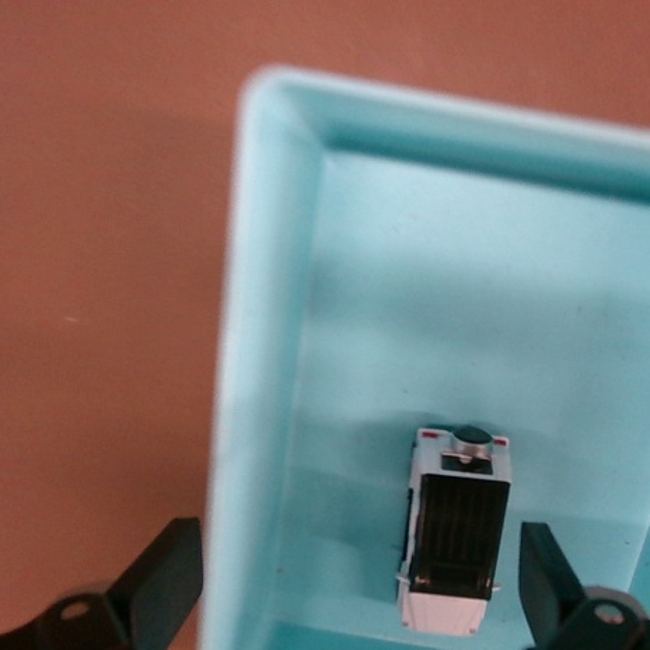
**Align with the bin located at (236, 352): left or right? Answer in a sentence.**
To bring the tool in line with the bin located at (236, 352), nudge it left.

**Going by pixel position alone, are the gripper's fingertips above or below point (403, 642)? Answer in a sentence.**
The gripper's fingertips appear above point (403, 642) in the image.

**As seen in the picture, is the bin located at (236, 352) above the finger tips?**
Yes.

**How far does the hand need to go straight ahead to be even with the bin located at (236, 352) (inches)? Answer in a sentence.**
The forward distance from the fingertips along the gripper's axis to the bin located at (236, 352) is 1.8 in.

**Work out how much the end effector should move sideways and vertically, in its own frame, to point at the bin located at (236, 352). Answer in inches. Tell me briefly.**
Move 2.0 in left and 2.0 in up.

